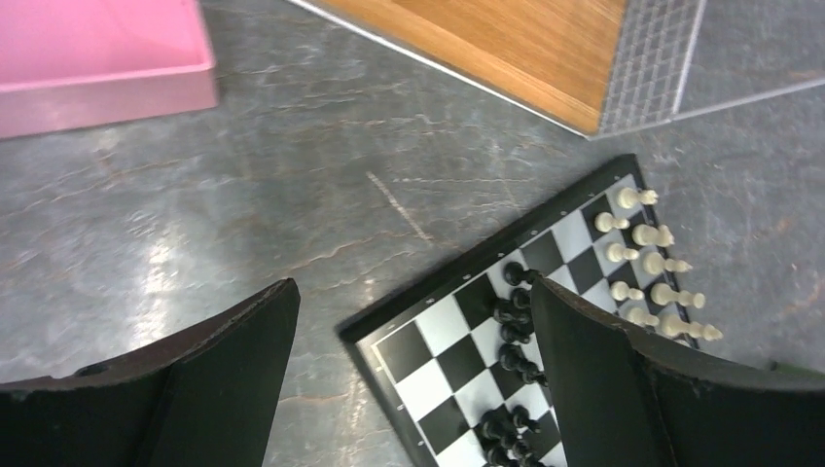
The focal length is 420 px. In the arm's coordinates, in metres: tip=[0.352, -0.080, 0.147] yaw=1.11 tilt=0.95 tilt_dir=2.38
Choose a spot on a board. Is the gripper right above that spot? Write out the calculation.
Board: pixel (422, 340)
Where the gripper would land: (335, 264)
Error right in the image ≈ 0.056 m
Error up in the image ≈ -0.052 m
Image right, in the arm's axes = (cos(yaw), sin(yaw)) = (cos(1.11), sin(1.11)) = (0.445, 0.896)
Image up, in the arm's axes = (-sin(yaw), cos(yaw)) = (-0.896, 0.445)
Move = error right * image right + error up * image up = 0.056 * (0.445, 0.896) + (-0.052) * (-0.896, 0.445) = (0.072, 0.027) m
Goal = tip + move = (0.352, -0.080) + (0.072, 0.027) = (0.424, -0.053) m
Distance to move = sqrt(0.072^2 + 0.027^2) = 0.077 m
Lined up (within 0.02 m)? 0.077 >= 0.02, so no
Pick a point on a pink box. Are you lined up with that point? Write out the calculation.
Pink box: pixel (107, 60)
Where the gripper would land: (335, 264)
Error right in the image ≈ -0.124 m
Error up in the image ≈ 0.112 m
Image right, in the arm's axes = (cos(yaw), sin(yaw)) = (cos(1.11), sin(1.11)) = (0.445, 0.896)
Image up, in the arm's axes = (-sin(yaw), cos(yaw)) = (-0.896, 0.445)
Move = error right * image right + error up * image up = -0.124 * (0.445, 0.896) + 0.112 * (-0.896, 0.445) = (-0.156, -0.061) m
Goal = tip + move = (0.352, -0.080) + (-0.156, -0.061) = (0.196, -0.141) m
Distance to move = sqrt((-0.156)^2 + (-0.061)^2) = 0.168 m
Lined up (within 0.02 m)? 0.168 >= 0.02, so no
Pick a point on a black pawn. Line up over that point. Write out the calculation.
Black pawn: pixel (520, 415)
Where the gripper would land: (335, 264)
Error right in the image ≈ 0.133 m
Error up in the image ≈ -0.115 m
Image right, in the arm's axes = (cos(yaw), sin(yaw)) = (cos(1.11), sin(1.11)) = (0.445, 0.896)
Image up, in the arm's axes = (-sin(yaw), cos(yaw)) = (-0.896, 0.445)
Move = error right * image right + error up * image up = 0.133 * (0.445, 0.896) + (-0.115) * (-0.896, 0.445) = (0.162, 0.068) m
Goal = tip + move = (0.352, -0.080) + (0.162, 0.068) = (0.514, -0.012) m
Distance to move = sqrt(0.162^2 + 0.068^2) = 0.176 m
Lined up before moving (within 0.02 m)? 0.176 >= 0.02, so no
